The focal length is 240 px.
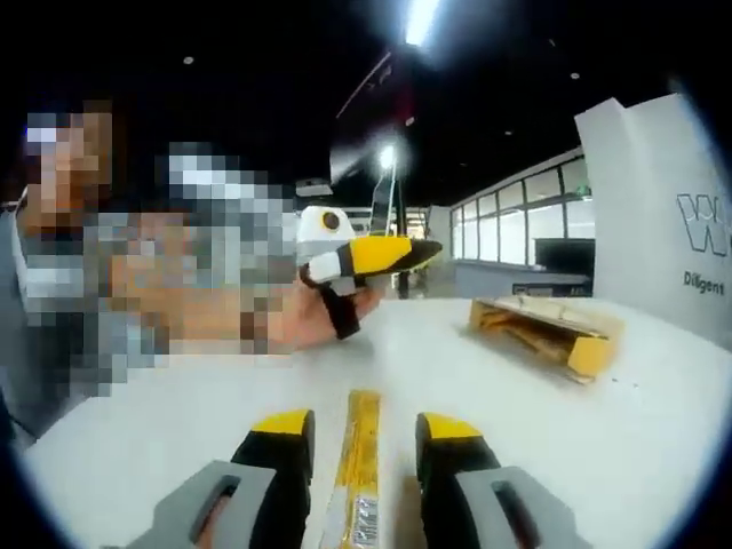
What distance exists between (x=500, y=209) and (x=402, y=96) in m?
4.319

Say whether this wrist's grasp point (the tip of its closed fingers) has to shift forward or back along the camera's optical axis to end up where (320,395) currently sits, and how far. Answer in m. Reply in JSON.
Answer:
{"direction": "forward", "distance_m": 0.075}

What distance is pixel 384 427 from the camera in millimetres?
158

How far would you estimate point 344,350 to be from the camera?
30.5 centimetres

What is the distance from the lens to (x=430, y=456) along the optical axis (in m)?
0.071

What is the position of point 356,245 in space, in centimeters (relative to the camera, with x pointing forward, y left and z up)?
(18.0, 0.8, 4.2)

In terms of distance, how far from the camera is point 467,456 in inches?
2.60

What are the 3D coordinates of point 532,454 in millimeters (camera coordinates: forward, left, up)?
(104, -108, -101)

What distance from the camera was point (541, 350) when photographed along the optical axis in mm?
236

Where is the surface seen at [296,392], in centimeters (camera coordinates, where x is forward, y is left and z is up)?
(20.3, 6.4, -8.5)

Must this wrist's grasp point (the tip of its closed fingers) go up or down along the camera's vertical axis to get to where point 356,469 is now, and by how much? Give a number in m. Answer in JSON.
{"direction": "down", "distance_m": 0.043}

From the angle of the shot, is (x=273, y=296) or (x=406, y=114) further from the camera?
(x=406, y=114)

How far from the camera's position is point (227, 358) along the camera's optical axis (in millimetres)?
267

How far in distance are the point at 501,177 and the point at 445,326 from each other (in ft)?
14.388

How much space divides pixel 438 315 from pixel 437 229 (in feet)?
16.365

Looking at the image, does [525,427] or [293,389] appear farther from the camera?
[293,389]

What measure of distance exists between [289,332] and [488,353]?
242 millimetres

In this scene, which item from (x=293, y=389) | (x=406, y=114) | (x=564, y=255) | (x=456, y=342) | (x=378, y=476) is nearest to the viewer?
(x=378, y=476)

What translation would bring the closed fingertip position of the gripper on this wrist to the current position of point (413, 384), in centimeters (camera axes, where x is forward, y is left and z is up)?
(8.8, -3.3, -2.5)

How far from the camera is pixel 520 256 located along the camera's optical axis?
344.1 centimetres

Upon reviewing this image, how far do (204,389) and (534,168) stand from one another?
173.81 inches

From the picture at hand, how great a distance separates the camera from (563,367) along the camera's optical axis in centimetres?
20.2

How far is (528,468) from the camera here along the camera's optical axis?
0.310 ft

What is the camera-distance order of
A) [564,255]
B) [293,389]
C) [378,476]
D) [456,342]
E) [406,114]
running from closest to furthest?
[378,476]
[293,389]
[456,342]
[406,114]
[564,255]

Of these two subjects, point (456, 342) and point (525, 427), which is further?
point (456, 342)

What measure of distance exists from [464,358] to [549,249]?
330.1cm

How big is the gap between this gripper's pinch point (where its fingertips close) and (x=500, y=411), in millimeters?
108
